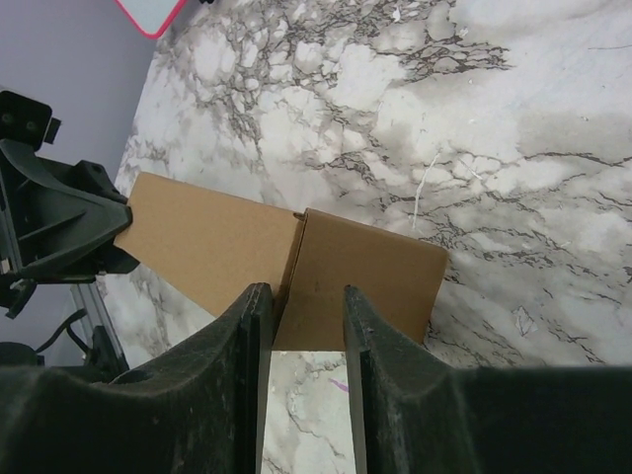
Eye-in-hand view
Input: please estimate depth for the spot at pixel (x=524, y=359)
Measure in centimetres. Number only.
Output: 17.1
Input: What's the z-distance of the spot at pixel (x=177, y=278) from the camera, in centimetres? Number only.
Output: 20.7
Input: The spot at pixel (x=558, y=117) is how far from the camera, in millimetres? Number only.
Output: 177
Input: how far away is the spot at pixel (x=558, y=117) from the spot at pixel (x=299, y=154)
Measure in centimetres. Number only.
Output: 17.4
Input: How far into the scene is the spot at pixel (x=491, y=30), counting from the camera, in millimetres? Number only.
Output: 207
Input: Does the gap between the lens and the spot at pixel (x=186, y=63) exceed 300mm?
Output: Yes
